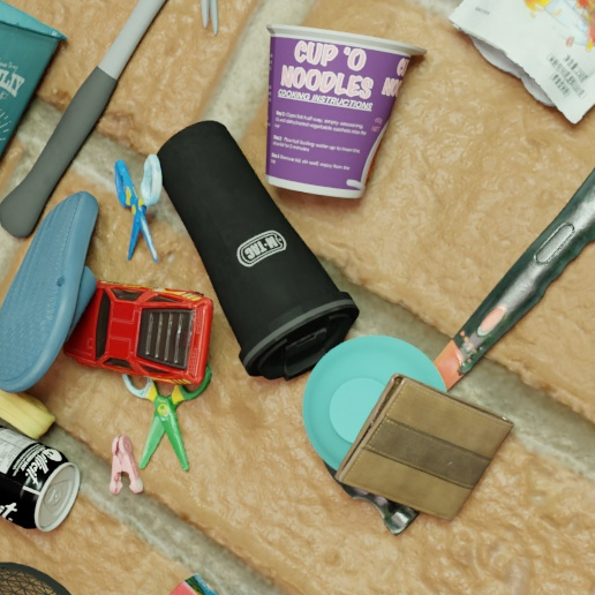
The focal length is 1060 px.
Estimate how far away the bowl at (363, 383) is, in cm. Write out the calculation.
Opposite edges: (309, 441), (427, 356)
True span parallel to the image plane ≈ 11.8 cm
Span in the image = √((427 − 309)² + (441 − 356)²) = 145 px
Depth = focal length × true span / span in the image = 1060 × 11.8 / 145 = 86.3 cm
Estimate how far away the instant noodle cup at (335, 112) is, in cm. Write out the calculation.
Opposite edges: (344, 32), (344, 199)
True span parallel to the image plane ≈ 13.6 cm
Span in the image = 199 − 32 = 167 px
Depth = focal length × true span / span in the image = 1060 × 13.6 / 167 = 86.3 cm
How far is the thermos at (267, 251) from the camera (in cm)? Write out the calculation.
Opposite edges: (160, 147), (316, 363)
True span parallel to the image plane ≈ 22.7 cm
Span in the image = √((316 − 160)² + (363 − 147)²) = 266 px
Depth = focal length × true span / span in the image = 1060 × 22.7 / 266 = 90.5 cm
